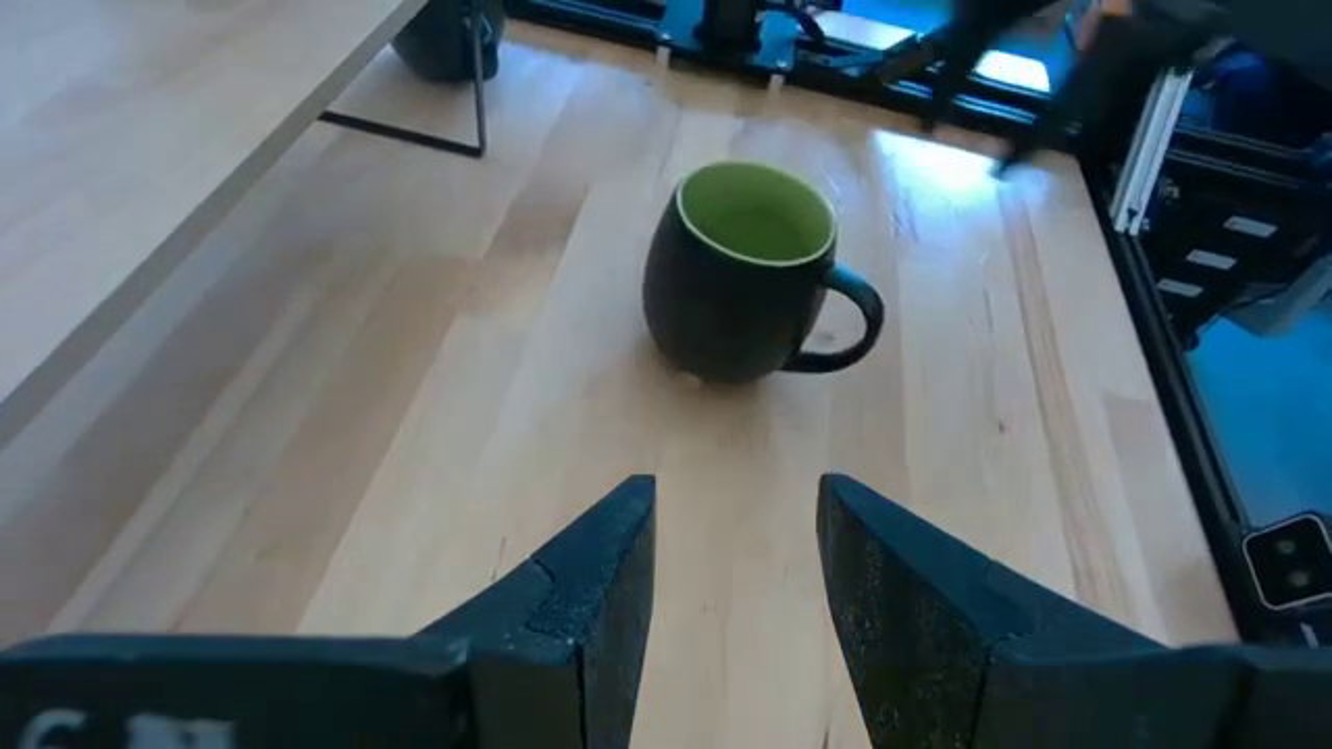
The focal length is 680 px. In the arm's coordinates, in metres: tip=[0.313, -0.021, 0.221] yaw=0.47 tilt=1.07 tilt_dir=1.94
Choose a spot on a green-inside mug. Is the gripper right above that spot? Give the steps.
Green-inside mug: at (741, 271)
Where the gripper would land: below the image
Gap right in the image ≈ 0.043 m
Gap up in the image ≈ 0.192 m
Image right, in the arm's axes = (cos(yaw), sin(yaw)) = (cos(0.47), sin(0.47)) = (0.892, 0.453)
Image up, in the arm's axes = (-sin(yaw), cos(yaw)) = (-0.453, 0.892)
Move = gap right × image right + gap up × image up = 0.043 × (0.892, 0.453) + 0.192 × (-0.453, 0.892) = (-0.049, 0.191) m
New position = tip + move = (0.313, -0.021) + (-0.049, 0.191) = (0.264, 0.170) m
Length of the move = √((-0.049)² + 0.191²) = 0.197 m
Lined up (within 0.02 m)? 0.197 ≥ 0.02, so no
